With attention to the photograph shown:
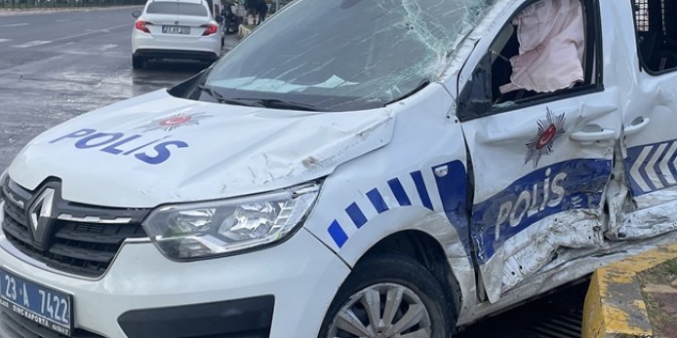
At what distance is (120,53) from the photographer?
23.9 m

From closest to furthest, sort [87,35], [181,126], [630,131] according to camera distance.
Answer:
[181,126]
[630,131]
[87,35]

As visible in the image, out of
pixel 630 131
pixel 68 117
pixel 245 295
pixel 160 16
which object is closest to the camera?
pixel 245 295

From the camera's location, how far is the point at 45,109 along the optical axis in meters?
12.3

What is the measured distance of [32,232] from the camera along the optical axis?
3.53 m

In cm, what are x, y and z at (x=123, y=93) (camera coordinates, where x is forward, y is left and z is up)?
(1461, 318, 112)

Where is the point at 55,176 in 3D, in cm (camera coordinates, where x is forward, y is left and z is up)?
(352, 100, -3)

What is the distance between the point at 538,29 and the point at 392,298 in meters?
1.59

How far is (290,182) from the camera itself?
10.7 ft

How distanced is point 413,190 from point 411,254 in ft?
1.00

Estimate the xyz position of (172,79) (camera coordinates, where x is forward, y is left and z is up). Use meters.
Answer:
(17.28, 2.92, 1.59)

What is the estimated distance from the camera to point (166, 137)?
141 inches

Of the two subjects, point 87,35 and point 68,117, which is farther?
point 87,35

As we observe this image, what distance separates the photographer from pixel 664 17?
513cm

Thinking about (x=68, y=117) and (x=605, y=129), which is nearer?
(x=605, y=129)

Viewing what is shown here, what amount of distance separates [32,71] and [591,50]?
14.8 m

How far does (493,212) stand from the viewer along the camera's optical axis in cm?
387

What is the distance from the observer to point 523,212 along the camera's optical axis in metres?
4.04

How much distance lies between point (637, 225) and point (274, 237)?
2283 mm

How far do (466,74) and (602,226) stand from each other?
3.85ft

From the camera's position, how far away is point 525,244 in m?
4.06

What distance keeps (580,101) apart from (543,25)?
395 mm

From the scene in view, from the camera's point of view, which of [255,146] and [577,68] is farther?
[577,68]
